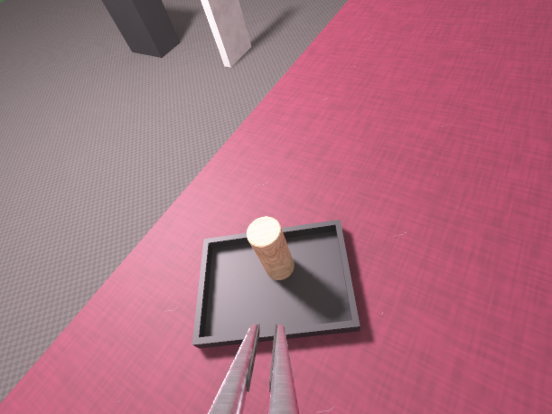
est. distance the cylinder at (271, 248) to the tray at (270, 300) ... 9 centimetres
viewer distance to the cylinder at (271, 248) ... 34 centimetres
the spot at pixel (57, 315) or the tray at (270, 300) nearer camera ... the tray at (270, 300)
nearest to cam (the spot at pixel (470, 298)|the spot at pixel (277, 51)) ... the spot at pixel (470, 298)
